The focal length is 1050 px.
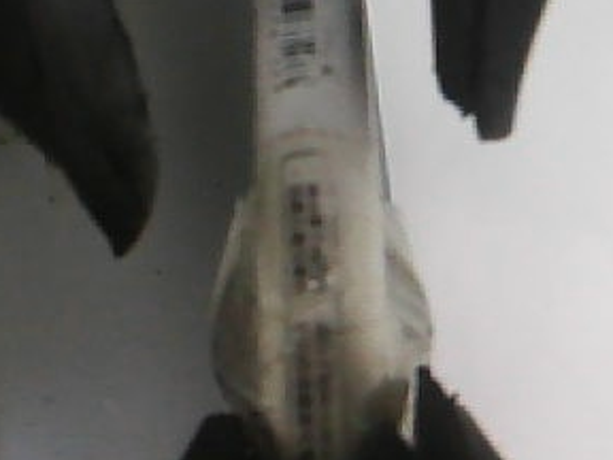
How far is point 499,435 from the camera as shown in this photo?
1.183 ft

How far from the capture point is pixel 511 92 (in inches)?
5.32

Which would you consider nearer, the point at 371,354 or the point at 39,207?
the point at 371,354

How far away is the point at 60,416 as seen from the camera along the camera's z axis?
103.5cm

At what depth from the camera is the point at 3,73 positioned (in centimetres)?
11.5

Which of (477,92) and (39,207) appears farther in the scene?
(39,207)

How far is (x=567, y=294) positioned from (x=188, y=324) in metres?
0.76

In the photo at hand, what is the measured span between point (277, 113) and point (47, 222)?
3.187ft

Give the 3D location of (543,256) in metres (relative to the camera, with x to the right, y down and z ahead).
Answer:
(0.081, 0.009, 0.359)

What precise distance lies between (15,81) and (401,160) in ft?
0.98

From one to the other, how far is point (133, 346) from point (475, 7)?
974mm

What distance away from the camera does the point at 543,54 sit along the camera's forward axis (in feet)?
1.21

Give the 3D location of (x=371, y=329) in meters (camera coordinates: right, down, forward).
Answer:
(0.008, 0.012, 0.129)

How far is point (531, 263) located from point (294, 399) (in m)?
0.25

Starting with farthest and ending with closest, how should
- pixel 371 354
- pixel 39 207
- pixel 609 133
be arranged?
pixel 39 207
pixel 609 133
pixel 371 354

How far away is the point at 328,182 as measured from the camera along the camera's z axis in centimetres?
13.1

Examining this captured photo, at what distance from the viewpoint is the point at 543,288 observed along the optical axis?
35.7 centimetres

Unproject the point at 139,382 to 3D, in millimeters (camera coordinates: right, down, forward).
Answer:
(-167, 152, 1058)

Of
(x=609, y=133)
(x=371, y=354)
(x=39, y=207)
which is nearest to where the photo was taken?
(x=371, y=354)

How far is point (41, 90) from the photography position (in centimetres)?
11.7

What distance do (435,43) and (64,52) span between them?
47 millimetres

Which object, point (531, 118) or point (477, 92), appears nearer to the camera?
point (477, 92)

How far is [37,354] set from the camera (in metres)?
1.04
